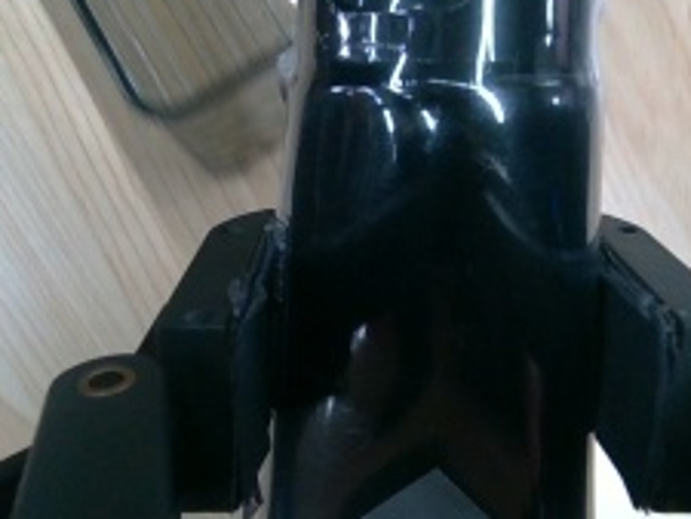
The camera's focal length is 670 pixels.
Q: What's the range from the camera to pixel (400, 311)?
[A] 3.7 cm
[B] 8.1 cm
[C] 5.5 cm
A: [B]
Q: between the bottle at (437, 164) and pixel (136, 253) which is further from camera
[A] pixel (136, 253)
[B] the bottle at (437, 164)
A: [A]
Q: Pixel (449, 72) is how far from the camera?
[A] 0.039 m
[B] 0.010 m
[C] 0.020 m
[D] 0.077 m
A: [D]
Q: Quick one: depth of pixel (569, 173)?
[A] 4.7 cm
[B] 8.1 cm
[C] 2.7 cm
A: [B]
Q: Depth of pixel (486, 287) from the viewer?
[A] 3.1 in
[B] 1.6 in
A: [A]
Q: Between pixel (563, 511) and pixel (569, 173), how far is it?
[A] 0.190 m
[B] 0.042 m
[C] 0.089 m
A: [B]
